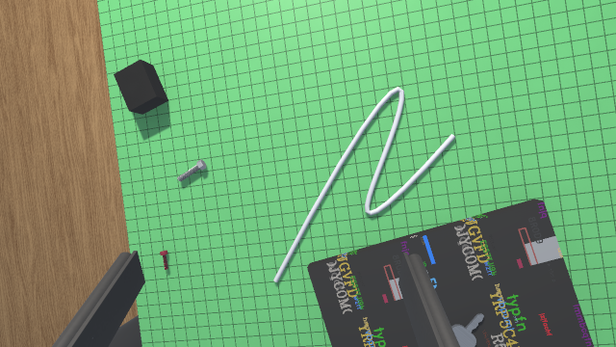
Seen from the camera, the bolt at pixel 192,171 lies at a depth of 14.5 inches.
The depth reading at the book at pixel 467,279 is 12.4 inches.
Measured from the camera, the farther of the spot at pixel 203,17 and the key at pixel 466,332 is the spot at pixel 203,17.
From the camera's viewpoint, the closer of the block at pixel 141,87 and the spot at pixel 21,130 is the block at pixel 141,87.
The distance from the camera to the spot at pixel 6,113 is 58.5 inches.
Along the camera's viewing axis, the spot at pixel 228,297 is 14.6 inches out.
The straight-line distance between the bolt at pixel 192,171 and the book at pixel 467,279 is 11.3 inches.
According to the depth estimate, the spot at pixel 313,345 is 14.0 inches from the camera.
